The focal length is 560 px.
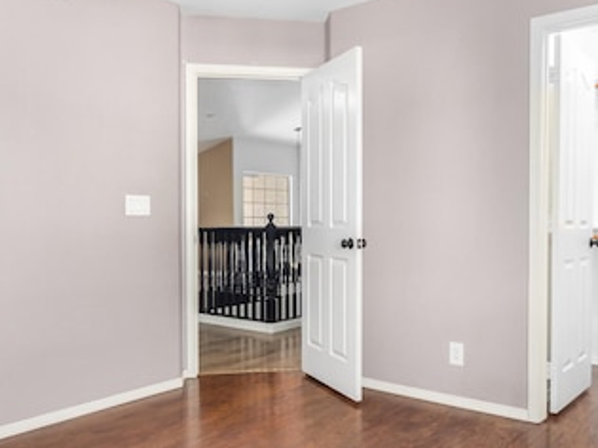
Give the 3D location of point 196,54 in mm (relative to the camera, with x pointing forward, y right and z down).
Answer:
(3782, -673, -1127)

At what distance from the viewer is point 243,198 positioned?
1005cm

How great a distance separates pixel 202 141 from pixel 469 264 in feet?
24.8

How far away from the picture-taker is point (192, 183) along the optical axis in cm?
379

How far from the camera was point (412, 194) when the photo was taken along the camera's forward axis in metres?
3.36

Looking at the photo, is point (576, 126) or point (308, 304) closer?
point (576, 126)

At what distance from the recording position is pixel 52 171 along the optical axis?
3022 mm

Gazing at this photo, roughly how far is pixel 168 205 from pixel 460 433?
7.09 ft

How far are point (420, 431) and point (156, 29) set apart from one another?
2.79m

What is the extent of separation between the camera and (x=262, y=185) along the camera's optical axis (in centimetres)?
1049

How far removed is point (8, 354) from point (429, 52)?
279cm

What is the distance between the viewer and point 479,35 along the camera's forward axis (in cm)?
309

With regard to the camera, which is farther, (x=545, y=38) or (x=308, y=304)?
(x=308, y=304)

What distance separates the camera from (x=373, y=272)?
3552 millimetres

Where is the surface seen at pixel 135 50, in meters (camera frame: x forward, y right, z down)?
(3.42, -0.97, -1.04)

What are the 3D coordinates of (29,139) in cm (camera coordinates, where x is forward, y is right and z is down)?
(293, -137, -43)

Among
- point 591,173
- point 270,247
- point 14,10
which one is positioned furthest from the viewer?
point 270,247

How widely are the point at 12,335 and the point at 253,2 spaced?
2369mm

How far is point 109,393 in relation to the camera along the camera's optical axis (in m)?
3.26

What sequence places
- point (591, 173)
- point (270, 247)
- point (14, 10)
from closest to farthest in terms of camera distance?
1. point (14, 10)
2. point (591, 173)
3. point (270, 247)

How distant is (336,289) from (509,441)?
1279mm

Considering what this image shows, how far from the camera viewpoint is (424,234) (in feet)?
10.9
